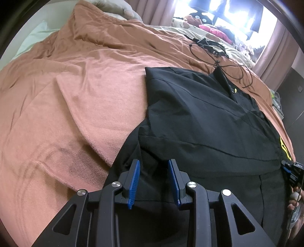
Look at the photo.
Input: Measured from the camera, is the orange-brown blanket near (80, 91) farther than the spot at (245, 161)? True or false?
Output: true
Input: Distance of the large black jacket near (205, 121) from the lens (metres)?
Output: 0.176 m
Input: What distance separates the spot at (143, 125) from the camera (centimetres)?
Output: 15.1 cm
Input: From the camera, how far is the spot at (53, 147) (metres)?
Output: 0.114 m
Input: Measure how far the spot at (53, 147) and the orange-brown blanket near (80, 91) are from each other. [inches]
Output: 4.8 in
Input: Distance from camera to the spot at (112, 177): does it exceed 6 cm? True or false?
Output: true
